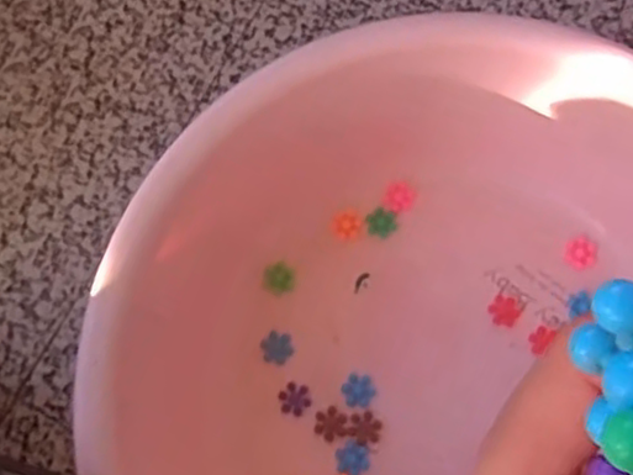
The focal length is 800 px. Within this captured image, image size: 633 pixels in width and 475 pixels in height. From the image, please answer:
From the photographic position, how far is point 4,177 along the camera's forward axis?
0.706 m

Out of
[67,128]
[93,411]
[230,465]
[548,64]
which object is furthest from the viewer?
[67,128]

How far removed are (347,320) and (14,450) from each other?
28.6 centimetres

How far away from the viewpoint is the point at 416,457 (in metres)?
0.651

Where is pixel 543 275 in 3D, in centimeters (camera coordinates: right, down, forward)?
(18.9, 3.1, 67.3)

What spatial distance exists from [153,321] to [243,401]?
0.315 ft

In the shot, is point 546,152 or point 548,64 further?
point 546,152

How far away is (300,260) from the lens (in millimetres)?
674

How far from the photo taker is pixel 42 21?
0.738 metres

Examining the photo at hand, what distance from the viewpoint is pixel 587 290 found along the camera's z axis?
2.217 feet

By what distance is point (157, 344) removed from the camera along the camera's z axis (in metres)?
0.646

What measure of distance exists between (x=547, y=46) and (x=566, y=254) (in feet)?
0.651

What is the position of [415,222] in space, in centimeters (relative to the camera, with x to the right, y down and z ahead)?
(8.3, -1.3, 67.6)

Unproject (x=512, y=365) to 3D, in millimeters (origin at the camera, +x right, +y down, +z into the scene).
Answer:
(160, 104, 668)

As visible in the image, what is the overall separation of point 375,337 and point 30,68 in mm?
397

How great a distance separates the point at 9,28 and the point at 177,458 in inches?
16.55

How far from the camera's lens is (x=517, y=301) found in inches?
26.53

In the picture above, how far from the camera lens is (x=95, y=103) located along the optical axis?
718 millimetres

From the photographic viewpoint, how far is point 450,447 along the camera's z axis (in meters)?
0.654

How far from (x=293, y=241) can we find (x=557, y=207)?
221mm

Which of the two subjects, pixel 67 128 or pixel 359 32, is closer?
pixel 359 32

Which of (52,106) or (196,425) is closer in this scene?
(196,425)

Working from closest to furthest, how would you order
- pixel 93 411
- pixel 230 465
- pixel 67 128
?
pixel 93 411 < pixel 230 465 < pixel 67 128
